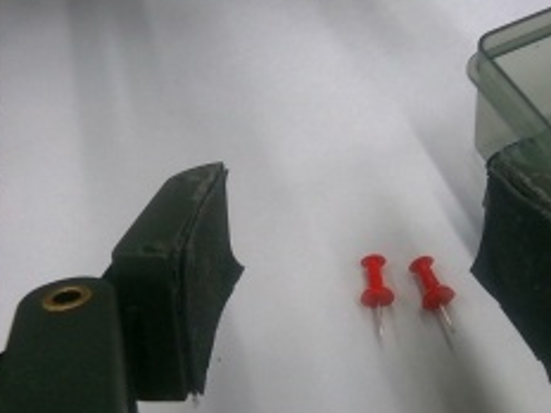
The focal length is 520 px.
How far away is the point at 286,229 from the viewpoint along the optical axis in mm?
162

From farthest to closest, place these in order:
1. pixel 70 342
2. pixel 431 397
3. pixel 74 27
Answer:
pixel 74 27
pixel 431 397
pixel 70 342

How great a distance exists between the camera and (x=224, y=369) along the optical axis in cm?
14.3

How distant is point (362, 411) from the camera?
127mm

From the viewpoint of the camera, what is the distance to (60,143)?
0.695 feet

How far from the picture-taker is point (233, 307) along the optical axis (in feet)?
0.50

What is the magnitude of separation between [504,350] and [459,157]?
0.06 metres

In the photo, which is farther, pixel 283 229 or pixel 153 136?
pixel 153 136

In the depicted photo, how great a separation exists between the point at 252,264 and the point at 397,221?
0.05 meters

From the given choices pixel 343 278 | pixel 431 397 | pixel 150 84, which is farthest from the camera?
pixel 150 84

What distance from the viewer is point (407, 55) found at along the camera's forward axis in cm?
18.8

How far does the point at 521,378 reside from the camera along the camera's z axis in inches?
4.73

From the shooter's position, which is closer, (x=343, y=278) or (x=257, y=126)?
(x=343, y=278)

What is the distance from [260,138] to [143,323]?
0.12m

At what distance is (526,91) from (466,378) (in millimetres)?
83

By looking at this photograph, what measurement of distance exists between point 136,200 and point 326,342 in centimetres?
8.6

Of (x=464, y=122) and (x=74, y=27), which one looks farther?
(x=74, y=27)

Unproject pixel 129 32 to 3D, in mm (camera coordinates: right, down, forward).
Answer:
(-65, -79, 241)

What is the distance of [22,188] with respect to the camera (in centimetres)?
20.3

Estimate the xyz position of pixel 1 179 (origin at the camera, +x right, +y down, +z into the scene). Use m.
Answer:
(-0.105, -0.010, 0.209)

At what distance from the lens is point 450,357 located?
0.419ft

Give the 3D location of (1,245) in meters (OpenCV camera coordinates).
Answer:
(-0.096, 0.014, 0.190)
